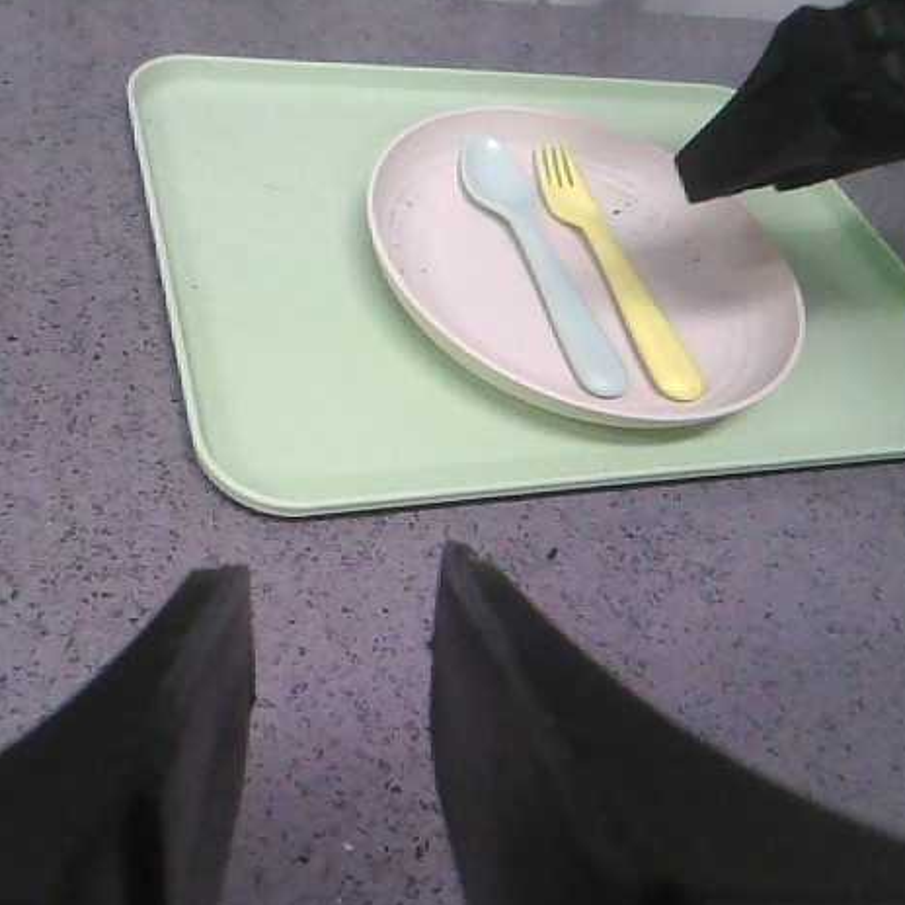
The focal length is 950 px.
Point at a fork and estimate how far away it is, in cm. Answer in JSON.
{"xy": [673, 369], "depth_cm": 40.5}
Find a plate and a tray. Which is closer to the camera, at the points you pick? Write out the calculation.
Plate: at (707, 260), depth ≈ 46.6 cm
Tray: at (326, 406), depth ≈ 36.6 cm
Comparison: 36.6 < 46.6
Answer: tray
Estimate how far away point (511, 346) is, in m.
0.404
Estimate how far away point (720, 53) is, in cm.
63.8
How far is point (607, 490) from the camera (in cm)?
37.3
